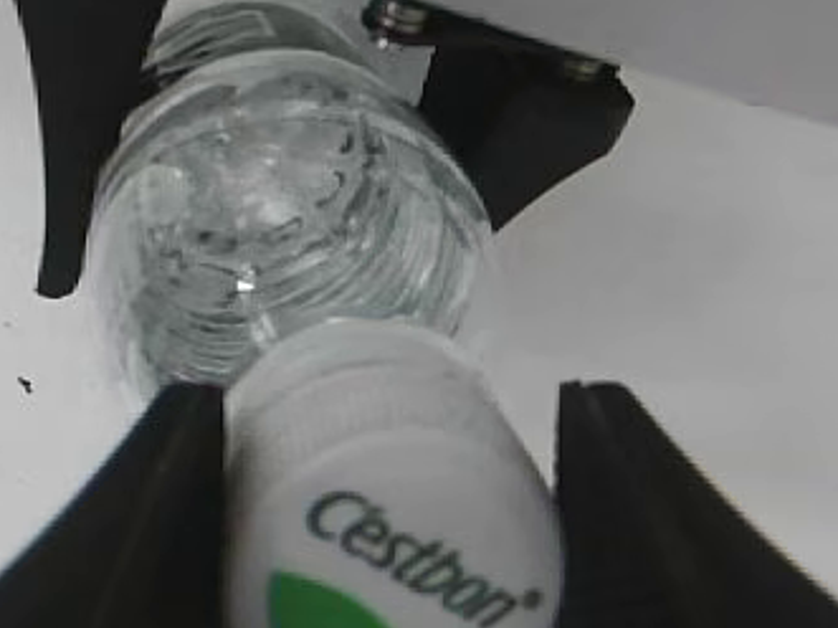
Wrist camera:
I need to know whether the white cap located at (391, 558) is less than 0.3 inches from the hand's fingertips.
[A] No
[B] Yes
A
